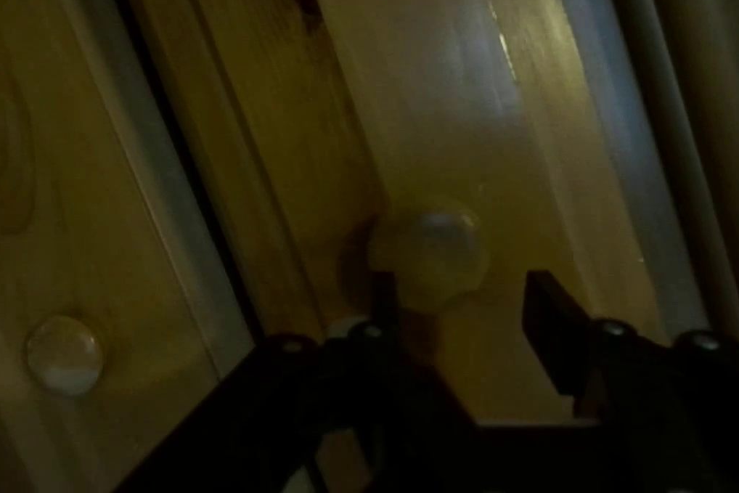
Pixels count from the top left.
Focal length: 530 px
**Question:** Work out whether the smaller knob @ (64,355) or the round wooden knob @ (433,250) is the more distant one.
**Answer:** The more distant is the smaller knob.

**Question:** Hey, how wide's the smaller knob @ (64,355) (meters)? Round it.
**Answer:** About 0.05 m across.

